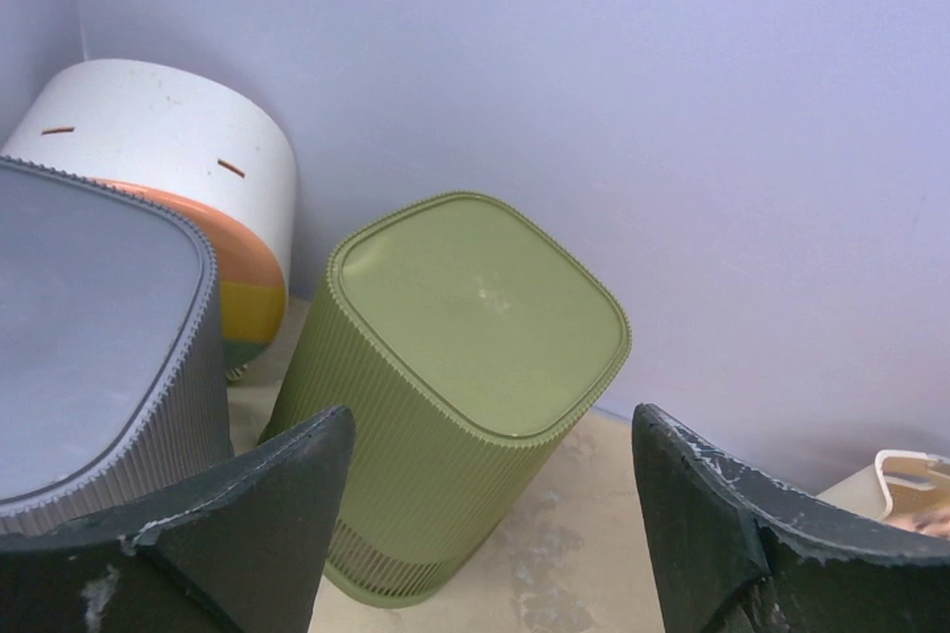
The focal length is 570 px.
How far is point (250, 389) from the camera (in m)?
0.607
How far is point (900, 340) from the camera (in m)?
0.665
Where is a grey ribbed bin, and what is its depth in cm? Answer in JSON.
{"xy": [94, 408], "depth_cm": 25.9}
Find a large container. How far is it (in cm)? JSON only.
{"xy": [467, 342], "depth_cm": 37.9}
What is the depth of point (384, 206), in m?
0.610
